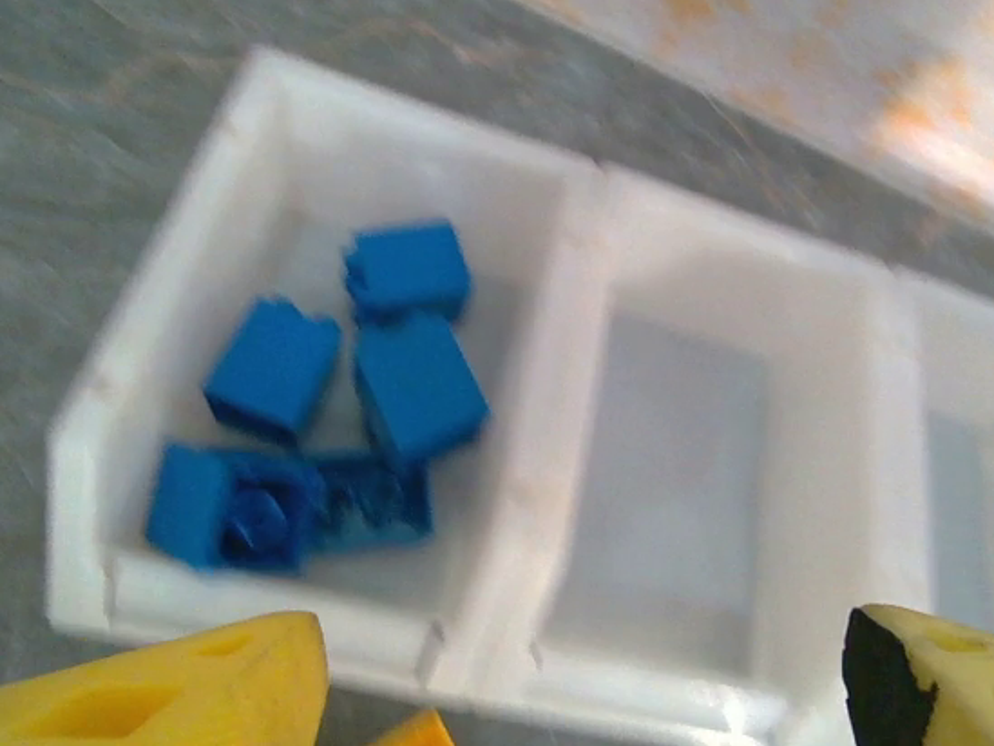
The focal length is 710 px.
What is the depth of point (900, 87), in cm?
39.9
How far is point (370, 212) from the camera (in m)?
0.282
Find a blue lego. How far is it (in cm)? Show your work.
Location: (267, 381)
Edge pixels: (245, 429), (298, 312)
Size in pixels = sqrt((298 - 245)**2 + (429 - 312)**2) = 128 px
Physical size ~ 4.3 cm
Distance from the camera = focal length * physical size / size in pixels = 710 * 4.3 / 128 = 23.9 cm
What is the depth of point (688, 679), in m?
0.226
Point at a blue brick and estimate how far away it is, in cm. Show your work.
Location: (424, 406)
Edge pixels: (364, 410), (464, 361)
Size in pixels = sqrt((464 - 364)**2 + (410 - 361)**2) = 111 px
Physical size ~ 3.5 cm
Distance from the camera = focal length * physical size / size in pixels = 710 * 3.5 / 111 = 22.4 cm
